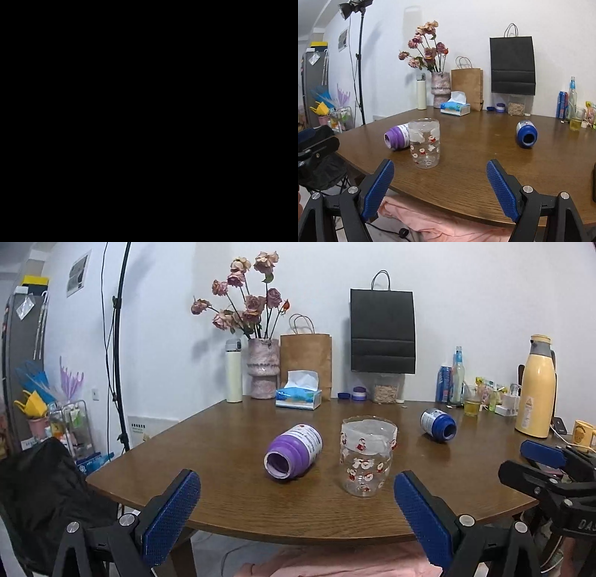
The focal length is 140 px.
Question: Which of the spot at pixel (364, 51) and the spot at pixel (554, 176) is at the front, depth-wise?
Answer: spot at pixel (554, 176)

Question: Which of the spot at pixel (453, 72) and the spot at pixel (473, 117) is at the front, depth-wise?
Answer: spot at pixel (473, 117)

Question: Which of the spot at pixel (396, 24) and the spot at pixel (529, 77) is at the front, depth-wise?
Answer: spot at pixel (529, 77)

